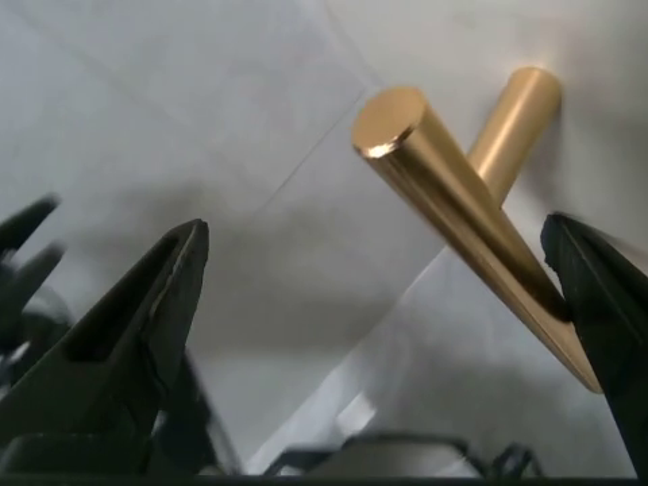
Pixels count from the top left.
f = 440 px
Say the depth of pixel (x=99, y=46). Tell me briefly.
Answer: Pixel (x=99, y=46) is at a depth of 45.0 centimetres.
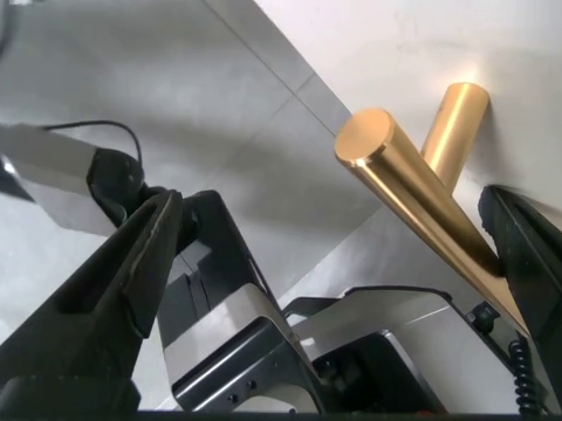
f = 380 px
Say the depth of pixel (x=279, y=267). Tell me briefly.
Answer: Pixel (x=279, y=267) is at a depth of 93.5 centimetres.
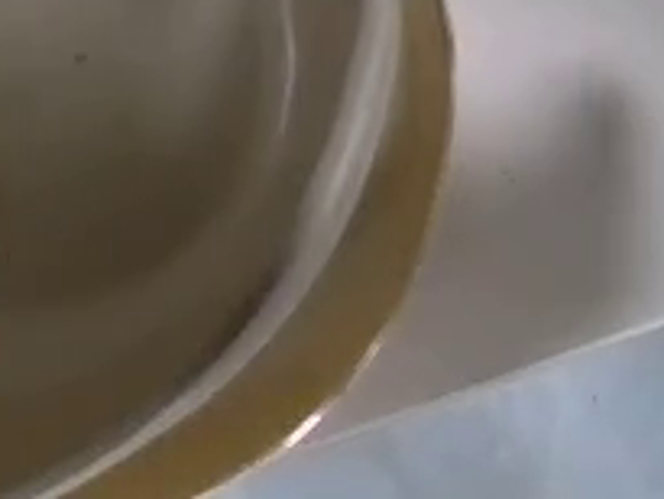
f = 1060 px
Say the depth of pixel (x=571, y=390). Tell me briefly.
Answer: Pixel (x=571, y=390) is at a depth of 56.2 centimetres.
